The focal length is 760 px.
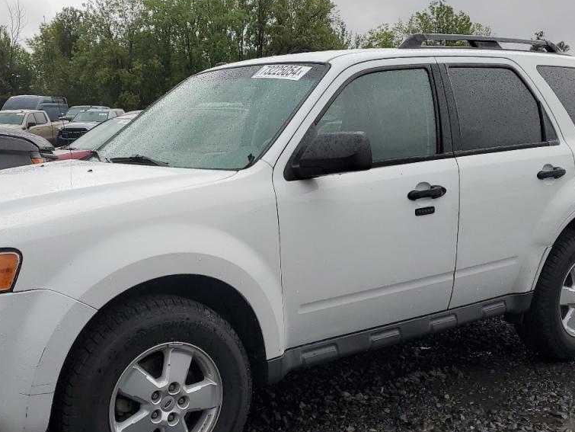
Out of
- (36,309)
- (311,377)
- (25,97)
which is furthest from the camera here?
(25,97)

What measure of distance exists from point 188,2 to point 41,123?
107 feet

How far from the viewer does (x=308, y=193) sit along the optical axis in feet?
10.9

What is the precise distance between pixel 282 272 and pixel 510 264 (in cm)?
158

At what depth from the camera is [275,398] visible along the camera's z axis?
13.4 ft

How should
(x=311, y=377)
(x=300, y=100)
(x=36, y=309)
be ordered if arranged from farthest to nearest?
(x=311, y=377)
(x=300, y=100)
(x=36, y=309)

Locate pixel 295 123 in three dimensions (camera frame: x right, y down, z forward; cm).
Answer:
(3, -42, 343)

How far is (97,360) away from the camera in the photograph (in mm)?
2696

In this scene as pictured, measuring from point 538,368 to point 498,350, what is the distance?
0.37 m

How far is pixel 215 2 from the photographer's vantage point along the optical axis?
56.6m

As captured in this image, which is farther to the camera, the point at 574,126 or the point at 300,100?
the point at 574,126

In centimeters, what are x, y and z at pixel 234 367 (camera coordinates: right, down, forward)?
(-21, 62, 306)

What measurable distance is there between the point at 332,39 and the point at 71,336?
59931mm

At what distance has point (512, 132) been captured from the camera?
4.30 meters

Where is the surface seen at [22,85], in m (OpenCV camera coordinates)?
(-24.24, -11.90, 68.83)

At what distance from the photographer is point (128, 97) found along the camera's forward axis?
56963 millimetres

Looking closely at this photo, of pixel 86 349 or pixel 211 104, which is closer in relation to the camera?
pixel 86 349

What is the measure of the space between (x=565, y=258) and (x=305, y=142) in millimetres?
1915

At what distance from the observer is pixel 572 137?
4.60 metres

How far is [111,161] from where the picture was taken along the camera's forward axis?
12.4 feet

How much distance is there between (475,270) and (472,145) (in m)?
0.66

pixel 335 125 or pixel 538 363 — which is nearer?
pixel 335 125

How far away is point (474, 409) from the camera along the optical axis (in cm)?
398
